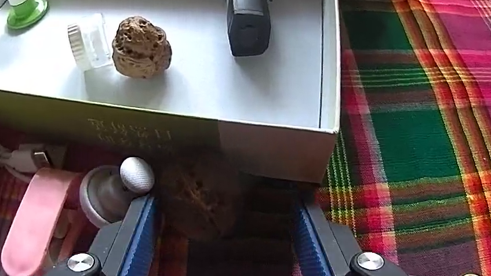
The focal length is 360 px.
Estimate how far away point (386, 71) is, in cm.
16.5
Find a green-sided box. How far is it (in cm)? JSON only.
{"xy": [131, 126], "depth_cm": 12.2}
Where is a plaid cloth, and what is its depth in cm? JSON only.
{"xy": [484, 120], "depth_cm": 14.0}
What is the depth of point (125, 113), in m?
0.116
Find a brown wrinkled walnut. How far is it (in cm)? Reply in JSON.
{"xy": [203, 202], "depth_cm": 11.0}
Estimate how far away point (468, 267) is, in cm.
10.1
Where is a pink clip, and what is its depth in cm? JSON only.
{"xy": [32, 222], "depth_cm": 10.6}
